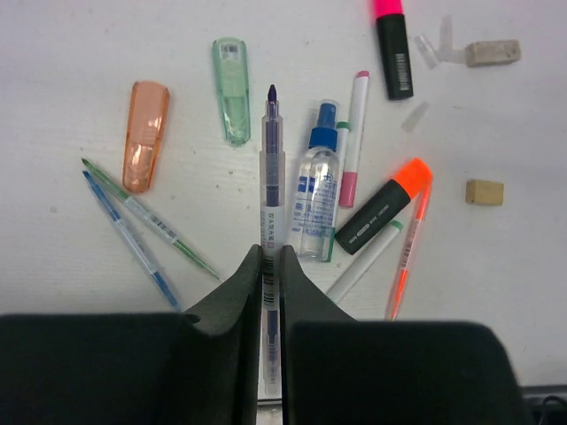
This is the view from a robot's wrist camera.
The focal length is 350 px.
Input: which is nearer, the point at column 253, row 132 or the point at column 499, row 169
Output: The point at column 253, row 132
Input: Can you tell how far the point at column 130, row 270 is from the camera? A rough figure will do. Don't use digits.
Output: Twenty-seven centimetres
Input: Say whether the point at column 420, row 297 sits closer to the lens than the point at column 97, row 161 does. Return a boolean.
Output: False
